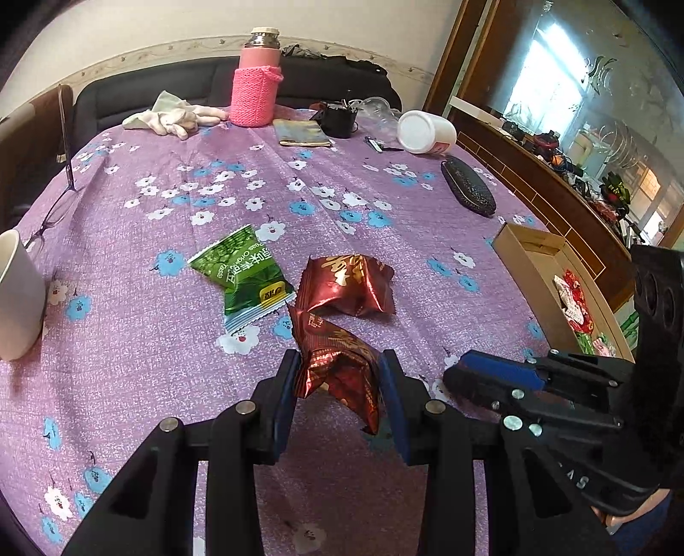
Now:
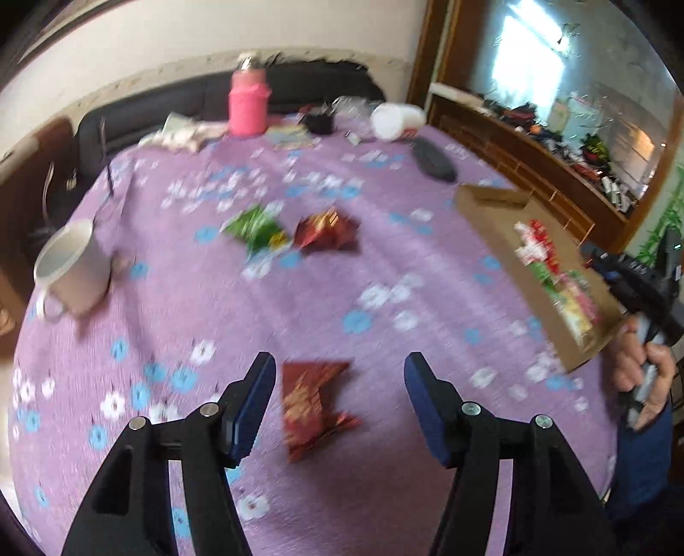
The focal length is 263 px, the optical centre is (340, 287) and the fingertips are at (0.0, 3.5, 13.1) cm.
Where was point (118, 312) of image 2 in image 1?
[49, 373]
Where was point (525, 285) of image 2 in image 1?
[571, 361]
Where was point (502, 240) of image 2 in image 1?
[550, 300]
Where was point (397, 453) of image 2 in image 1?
out of view
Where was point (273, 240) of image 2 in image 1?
[266, 291]
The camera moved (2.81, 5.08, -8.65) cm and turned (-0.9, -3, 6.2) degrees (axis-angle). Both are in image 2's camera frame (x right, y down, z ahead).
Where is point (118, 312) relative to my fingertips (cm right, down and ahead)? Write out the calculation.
Same point in image 1: (49, 373)
Lens distortion: too large to triangulate
Depth by eye ≈ 17.7 cm
Right of the camera ≈ -20.4 cm
Down from the camera ≈ 2.3 cm
Offset = (right, down, depth) − fingertips = (-20.4, 2.3, 17.7) − (0.0, 3.5, 13.1) = (-20.4, -1.2, 4.6) cm
Between the fingers? no
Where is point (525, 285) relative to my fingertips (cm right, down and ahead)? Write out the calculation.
Same point in image 1: (571, 361)
Lens distortion: too large to triangulate
Depth by eye ≈ 25.5 cm
Right of the camera ≈ 21.8 cm
Down from the camera ≈ -0.3 cm
Offset = (right, down, depth) − fingertips = (21.8, -0.3, 25.5) − (0.0, 3.5, 13.1) = (21.8, -3.8, 12.4) cm
Between the fingers? no
